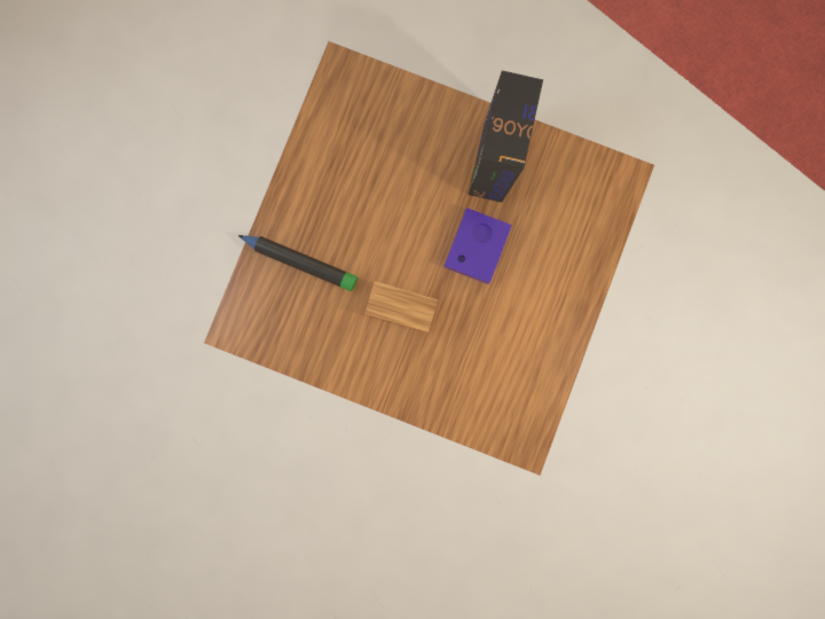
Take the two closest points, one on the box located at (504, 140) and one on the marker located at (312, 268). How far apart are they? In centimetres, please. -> ~15.7 centimetres.
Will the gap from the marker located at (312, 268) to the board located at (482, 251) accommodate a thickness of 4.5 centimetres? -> Yes.
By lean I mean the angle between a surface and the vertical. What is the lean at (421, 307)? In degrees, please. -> ~90°.
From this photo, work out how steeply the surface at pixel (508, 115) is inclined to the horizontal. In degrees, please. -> ~0°.
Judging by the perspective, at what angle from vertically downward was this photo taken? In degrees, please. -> ~4°.
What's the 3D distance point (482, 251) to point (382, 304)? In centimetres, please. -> ~12.7 centimetres.
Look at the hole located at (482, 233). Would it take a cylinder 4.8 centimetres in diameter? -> No.
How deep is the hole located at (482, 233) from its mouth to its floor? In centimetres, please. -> ~0.5 centimetres.
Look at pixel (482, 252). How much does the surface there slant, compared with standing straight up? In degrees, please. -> ~90°.
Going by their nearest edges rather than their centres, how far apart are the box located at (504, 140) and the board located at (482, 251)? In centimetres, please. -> ~1.9 centimetres.
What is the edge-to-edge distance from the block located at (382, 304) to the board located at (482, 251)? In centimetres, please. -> ~3.9 centimetres.
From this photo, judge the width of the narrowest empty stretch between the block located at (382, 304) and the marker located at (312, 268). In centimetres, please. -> ~2.1 centimetres.
